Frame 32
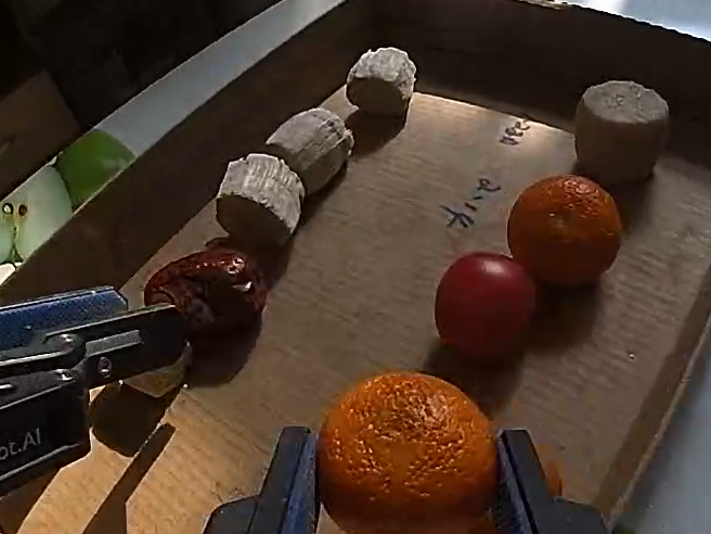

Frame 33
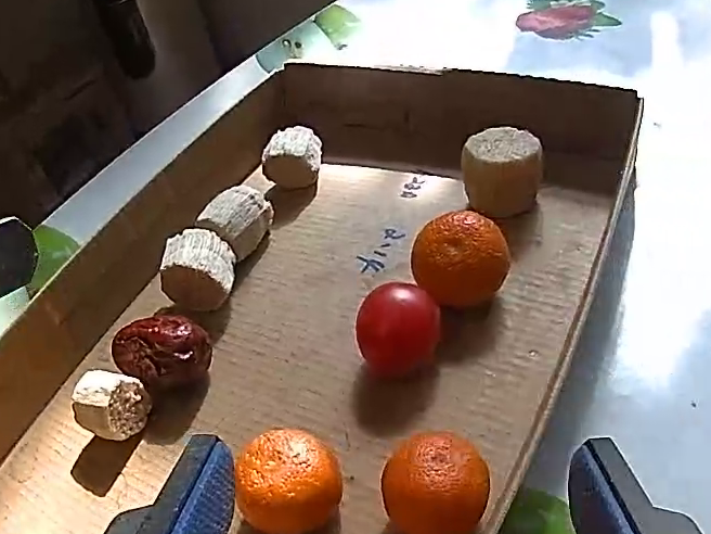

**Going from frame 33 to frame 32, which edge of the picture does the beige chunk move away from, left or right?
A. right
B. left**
B. left

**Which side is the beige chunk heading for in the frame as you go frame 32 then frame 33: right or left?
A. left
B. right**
A. left

